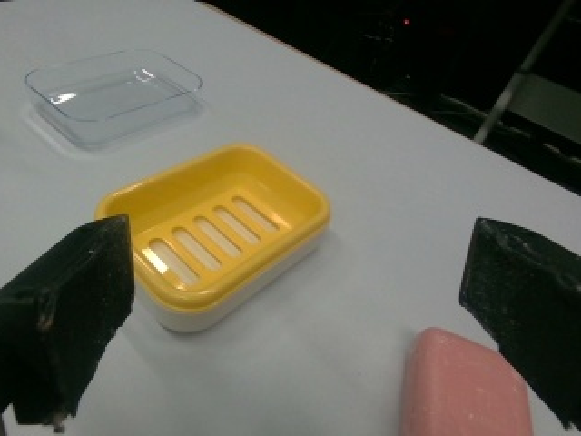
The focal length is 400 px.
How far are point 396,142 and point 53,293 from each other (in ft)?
1.299

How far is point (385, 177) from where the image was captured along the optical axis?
36.5cm

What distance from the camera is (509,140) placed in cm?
179.5

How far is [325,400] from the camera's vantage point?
0.204 m

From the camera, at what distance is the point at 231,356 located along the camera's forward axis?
0.684 feet

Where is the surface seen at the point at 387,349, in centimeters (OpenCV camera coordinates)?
(5.6, 7.7, 23.5)

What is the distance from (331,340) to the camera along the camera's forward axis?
0.230m

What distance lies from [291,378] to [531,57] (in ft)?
5.665

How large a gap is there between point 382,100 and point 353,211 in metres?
0.218

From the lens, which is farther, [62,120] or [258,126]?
[258,126]

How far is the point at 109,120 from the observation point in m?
0.333

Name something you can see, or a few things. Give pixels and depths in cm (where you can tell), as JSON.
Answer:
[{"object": "yellow slotted soap dish", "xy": [220, 229], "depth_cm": 25.6}, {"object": "pink soap bar", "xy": [462, 389], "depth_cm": 19.3}, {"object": "clear plastic lid", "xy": [115, 93]}]

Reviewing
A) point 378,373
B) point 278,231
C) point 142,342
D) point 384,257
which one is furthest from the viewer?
point 384,257

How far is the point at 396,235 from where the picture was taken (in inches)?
12.23

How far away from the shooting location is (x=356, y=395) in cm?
21.0

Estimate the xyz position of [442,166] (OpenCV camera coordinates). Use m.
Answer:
(0.148, -0.051, 0.401)

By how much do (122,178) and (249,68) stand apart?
25.0 centimetres

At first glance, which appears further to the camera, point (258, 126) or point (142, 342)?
point (258, 126)
